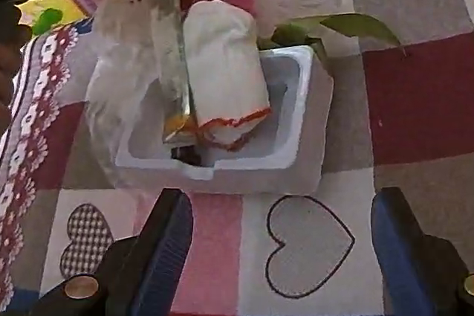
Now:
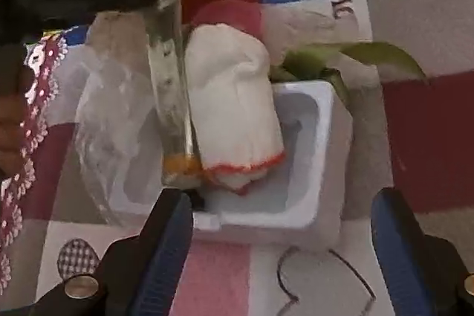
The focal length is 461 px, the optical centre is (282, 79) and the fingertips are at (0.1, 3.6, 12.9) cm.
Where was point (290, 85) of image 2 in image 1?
[276, 51]
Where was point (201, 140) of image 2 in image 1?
[197, 100]
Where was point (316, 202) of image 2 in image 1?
[297, 149]
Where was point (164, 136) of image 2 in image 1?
[165, 101]
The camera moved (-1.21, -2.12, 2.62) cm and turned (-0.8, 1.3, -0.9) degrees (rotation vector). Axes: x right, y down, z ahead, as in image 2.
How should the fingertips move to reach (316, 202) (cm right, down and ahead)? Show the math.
Match in image 1: (297, 149)
Lens distortion: small
With the camera's turn undone = (297, 149) rotated by (0.8, -1.3, 0.9) degrees = (285, 143)
Parallax in y = 143 - 202 = -59 px
Pixels from centre = 143 - 79 = 64 px
Depth = (focal length * move down - pixels from centre * move ahead) / parallax = (461 * (-2.12) - 64 * 2.62) / (-59) = (-977.32 - 167.68) / (-59) = -1145 / (-59) = 19.4 cm
Right of the camera ≈ 1.5 cm
Down from the camera ≈ 5.3 cm
From the fingertips = (right, down, depth) - fingertips = (1.5, 5.3, 19.4) - (0.1, 3.6, 12.9) = (1.4, 1.7, 6.5) cm
Between the fingers? no
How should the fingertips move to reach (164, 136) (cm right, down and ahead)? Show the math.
Match in image 1: (165, 101)
Lens distortion: small
With the camera's turn undone = (165, 101) rotated by (0.8, -1.3, 0.9) degrees = (154, 93)
Parallax in y = 93 - 136 = -43 px
Pixels from centre = 93 - 79 = 14 px
Depth = (focal length * move down - pixels from centre * move ahead) / parallax = (461 * (-2.12) - 14 * 2.62) / (-43) = (-977.32 - 36.68) / (-43) = -1014 / (-43) = 23.6 cm
Right of the camera ≈ -6.2 cm
Down from the camera ≈ 3.0 cm
From the fingertips = (right, down, depth) - fingertips = (-6.2, 3.0, 23.6) - (0.1, 3.6, 12.9) = (-6.3, -0.6, 10.7) cm
Between the fingers? no
